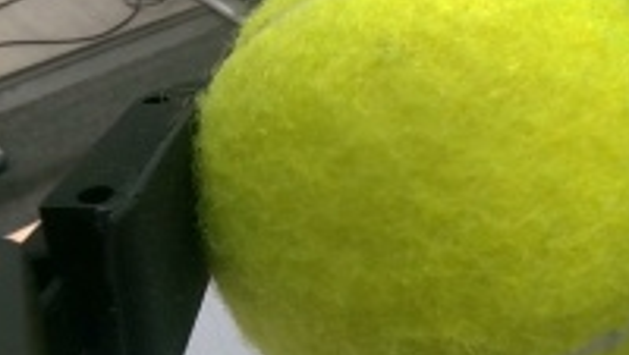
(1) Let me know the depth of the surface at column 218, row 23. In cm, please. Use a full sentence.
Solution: The surface at column 218, row 23 lies at roughly 201.4 cm from the camera.
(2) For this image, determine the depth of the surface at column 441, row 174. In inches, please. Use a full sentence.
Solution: Measured from the camera, the surface at column 441, row 174 is 2.2 in away.
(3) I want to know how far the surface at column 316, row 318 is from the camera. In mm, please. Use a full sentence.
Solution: Seen from the camera, the surface at column 316, row 318 lies at a depth of 63 mm.
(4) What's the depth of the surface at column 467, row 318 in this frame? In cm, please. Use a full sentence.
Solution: The z-distance from the camera to the surface at column 467, row 318 is 5.7 cm.
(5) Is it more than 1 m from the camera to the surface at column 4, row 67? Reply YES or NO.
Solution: YES.
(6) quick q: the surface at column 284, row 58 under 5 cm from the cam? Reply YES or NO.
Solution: NO.
